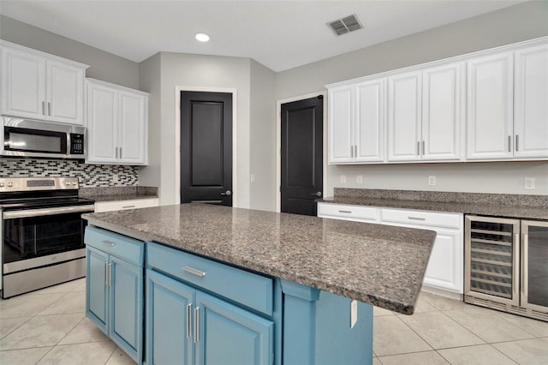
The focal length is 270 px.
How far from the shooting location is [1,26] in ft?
9.28

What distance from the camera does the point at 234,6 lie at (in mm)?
2715

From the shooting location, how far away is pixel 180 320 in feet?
4.08

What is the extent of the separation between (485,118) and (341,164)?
160cm

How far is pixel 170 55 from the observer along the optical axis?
3713mm

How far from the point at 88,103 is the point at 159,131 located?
0.85 m

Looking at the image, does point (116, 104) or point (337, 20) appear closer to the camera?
point (337, 20)

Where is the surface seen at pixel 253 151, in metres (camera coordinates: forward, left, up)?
(3.91, 0.29, 0.46)

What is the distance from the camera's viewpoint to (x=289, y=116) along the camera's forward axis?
13.8ft

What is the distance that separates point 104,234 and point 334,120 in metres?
2.77

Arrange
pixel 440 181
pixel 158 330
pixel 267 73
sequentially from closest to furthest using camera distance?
1. pixel 158 330
2. pixel 440 181
3. pixel 267 73

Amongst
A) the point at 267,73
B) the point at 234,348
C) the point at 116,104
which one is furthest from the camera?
the point at 267,73

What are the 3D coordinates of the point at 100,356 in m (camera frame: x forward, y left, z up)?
(1.74, 1.13, -1.13)

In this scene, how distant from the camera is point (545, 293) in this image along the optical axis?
2.11 meters

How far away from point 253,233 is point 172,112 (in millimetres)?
3027

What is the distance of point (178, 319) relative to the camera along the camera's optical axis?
1.25m

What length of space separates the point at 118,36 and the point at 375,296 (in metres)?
4.00

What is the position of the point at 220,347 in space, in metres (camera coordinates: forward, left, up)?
(1.07, 0.21, -0.66)

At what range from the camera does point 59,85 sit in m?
2.97

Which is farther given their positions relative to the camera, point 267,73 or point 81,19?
point 267,73

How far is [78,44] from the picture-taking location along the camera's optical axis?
135 inches

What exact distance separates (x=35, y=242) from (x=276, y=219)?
257 centimetres

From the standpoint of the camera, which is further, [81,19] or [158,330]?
[81,19]
